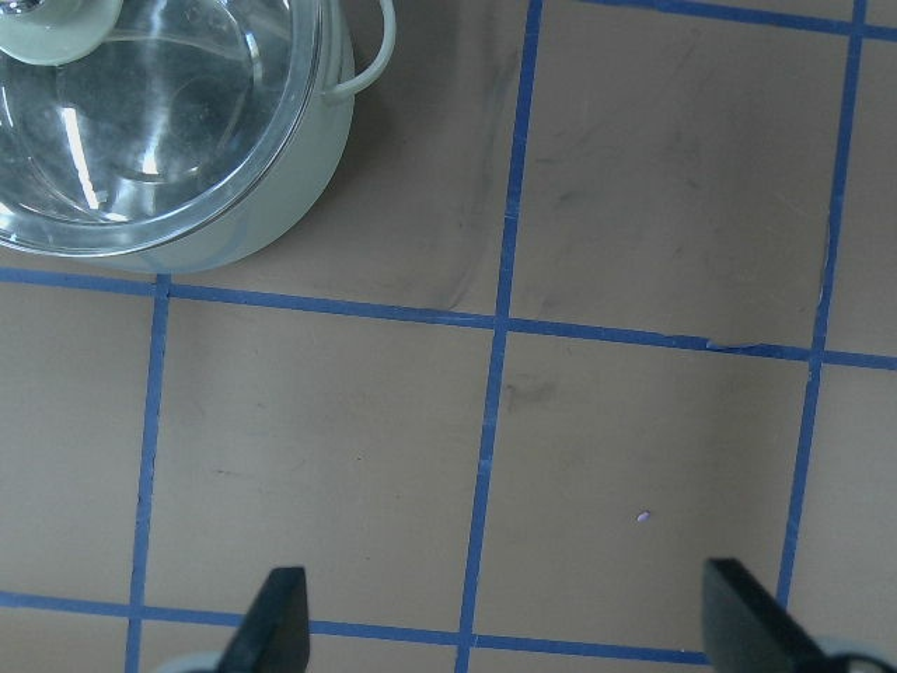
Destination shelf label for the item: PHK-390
5 in forward along the gripper axis — would that still leave it short of the pot at (316,168)? Reply YES or NO.
YES
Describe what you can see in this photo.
A light-coloured pot with a clear lid sits in the upper left on a brownish surface marked with a grid of blue lines. Two dark gripper fingers show at the bottom edge. Most of the surface is empty, apart from a few scuffs and a tiny pale speck.
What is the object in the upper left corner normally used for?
It is normally used for cooking food.
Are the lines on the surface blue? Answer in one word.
Yes
Tell me the horizontal and vertical moves to align the end effector with the pot at (316,168). Tell me briefly.
Shift it 3.7 in to the left and 5.4 in up.
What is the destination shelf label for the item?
The destination shelf label is PHK-390.
